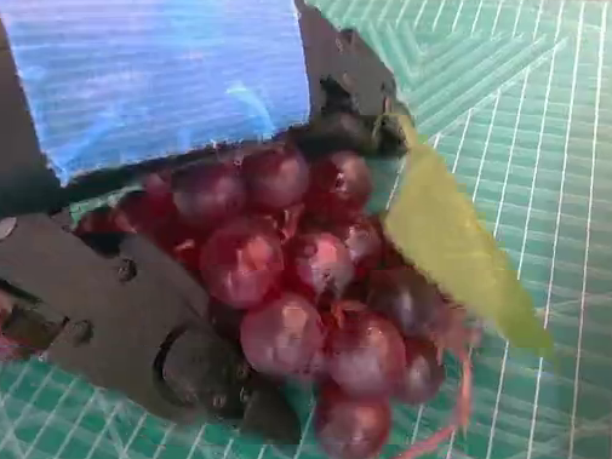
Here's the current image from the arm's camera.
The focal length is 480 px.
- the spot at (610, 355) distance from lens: 13.0 cm.
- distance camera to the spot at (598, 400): 12.4 cm.
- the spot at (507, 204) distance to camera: 16.6 cm.
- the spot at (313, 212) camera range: 11.4 cm.
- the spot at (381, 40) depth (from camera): 23.6 cm.
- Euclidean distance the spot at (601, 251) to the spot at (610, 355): 3.6 cm.
